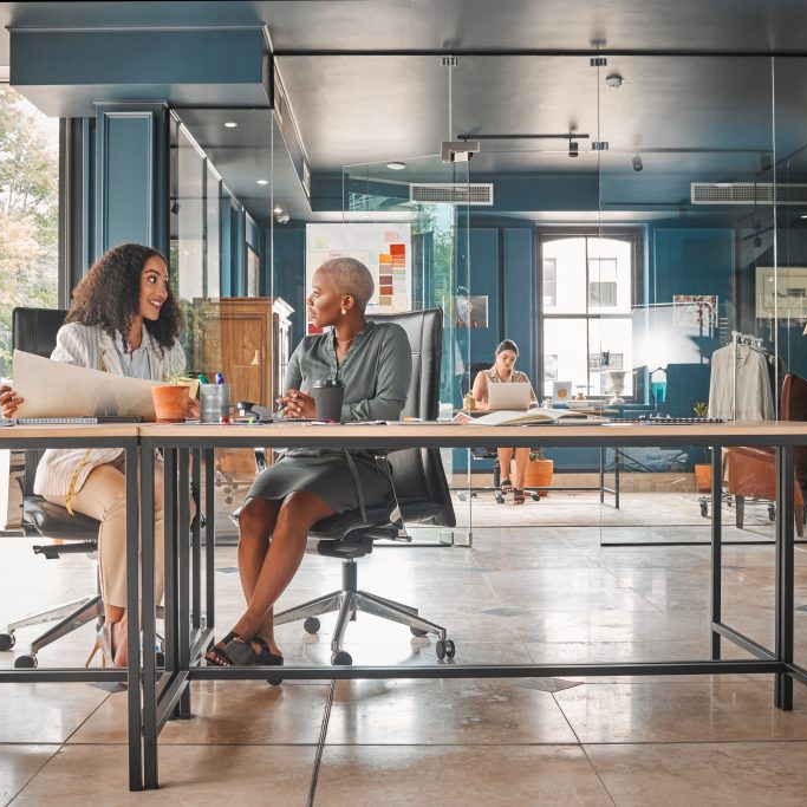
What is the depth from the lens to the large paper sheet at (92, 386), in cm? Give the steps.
Edge pixels: (11, 384), (154, 411)
Actual span across the view ≈ 34.6 cm
Apparent span = sqrt((154 - 11)^2 + (411 - 384)^2) = 146 px
Focal length ≈ 950 px
Depth = focal length * actual span / apparent span = 950 * 34.6 / 146 = 225.1 cm
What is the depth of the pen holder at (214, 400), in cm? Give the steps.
Edge pixels: (214, 383), (214, 423)
Actual span across the view ≈ 9.4 cm
Apparent span = 423 - 383 = 40 px
Depth = focal length * actual span / apparent span = 950 * 9.4 / 40 = 223.2 cm
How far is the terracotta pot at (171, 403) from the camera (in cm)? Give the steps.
Edge pixels: (153, 402), (191, 402)
Actual span across the view ≈ 8.9 cm
Apparent span = 191 - 153 = 38 px
Depth = focal length * actual span / apparent span = 950 * 8.9 / 38 = 222.5 cm
